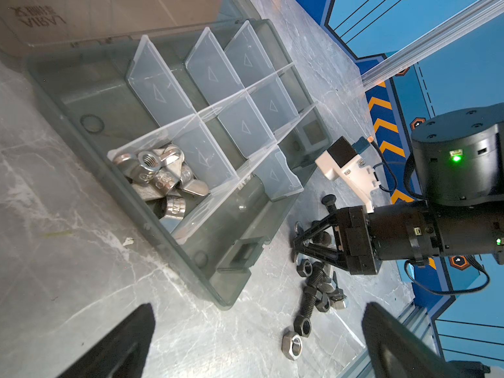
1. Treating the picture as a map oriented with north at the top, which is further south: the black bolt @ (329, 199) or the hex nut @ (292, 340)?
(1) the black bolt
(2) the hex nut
2
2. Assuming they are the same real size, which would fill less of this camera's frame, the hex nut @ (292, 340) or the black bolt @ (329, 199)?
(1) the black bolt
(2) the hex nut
1
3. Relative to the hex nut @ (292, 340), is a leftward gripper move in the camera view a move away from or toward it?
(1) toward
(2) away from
2
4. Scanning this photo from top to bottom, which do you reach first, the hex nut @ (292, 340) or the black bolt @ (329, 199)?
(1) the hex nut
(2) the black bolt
2
